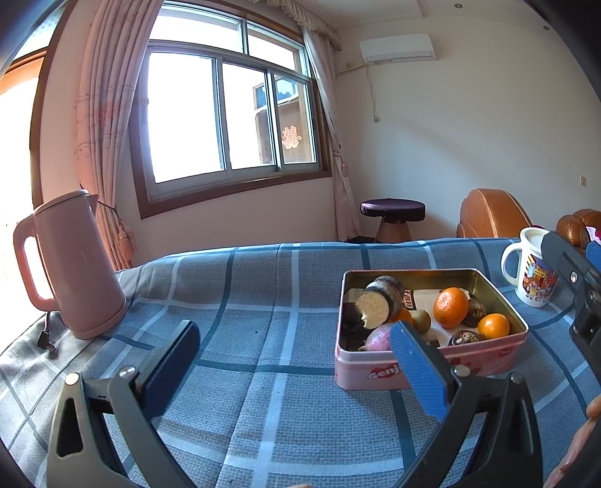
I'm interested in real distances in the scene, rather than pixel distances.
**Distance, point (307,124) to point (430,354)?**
It comes to 235.1 cm.

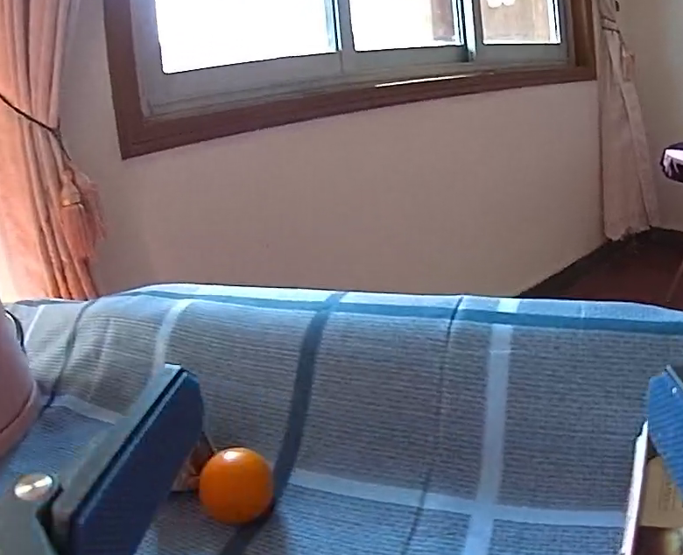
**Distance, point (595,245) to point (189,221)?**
It comes to 177.5 cm.

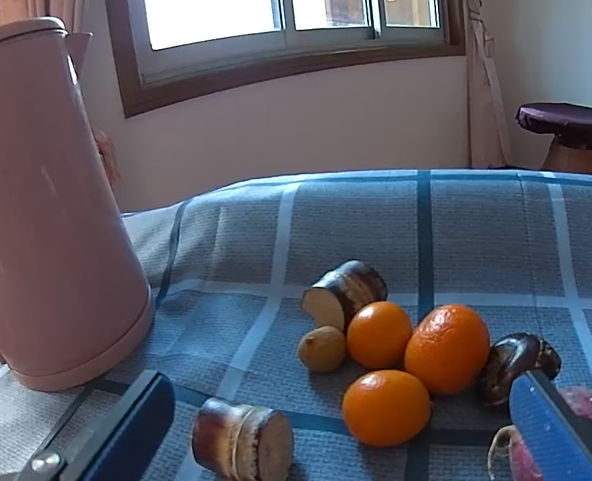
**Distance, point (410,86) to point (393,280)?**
It comes to 166.3 cm.

